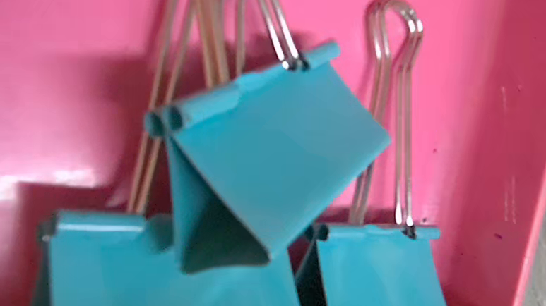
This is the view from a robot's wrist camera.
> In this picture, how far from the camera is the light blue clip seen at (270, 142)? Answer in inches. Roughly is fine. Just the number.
3
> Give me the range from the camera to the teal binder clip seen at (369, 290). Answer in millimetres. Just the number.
116
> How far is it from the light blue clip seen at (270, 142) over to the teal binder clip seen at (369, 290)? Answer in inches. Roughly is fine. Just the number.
2
